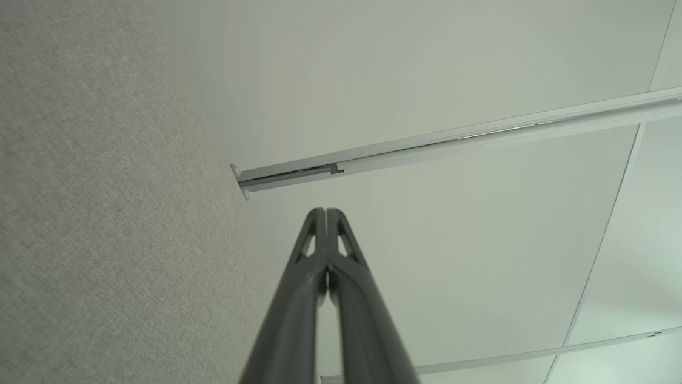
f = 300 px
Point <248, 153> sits seventy-five centimetres from the camera.
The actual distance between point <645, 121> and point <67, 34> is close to one hundred seven centimetres.
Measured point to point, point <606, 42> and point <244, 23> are seventy-eight centimetres apart.
